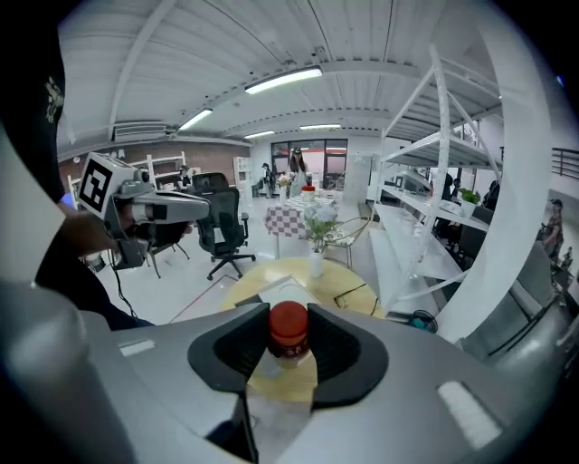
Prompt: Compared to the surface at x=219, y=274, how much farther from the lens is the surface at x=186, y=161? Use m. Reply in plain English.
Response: About 1.98 m.

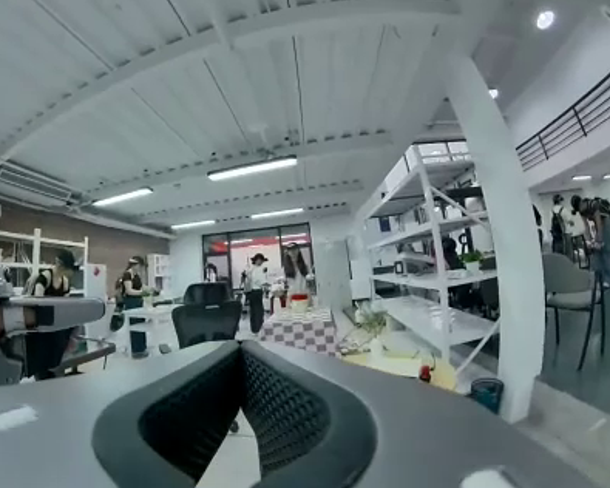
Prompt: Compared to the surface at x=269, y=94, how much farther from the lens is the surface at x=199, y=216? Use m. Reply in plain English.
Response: About 2.71 m.

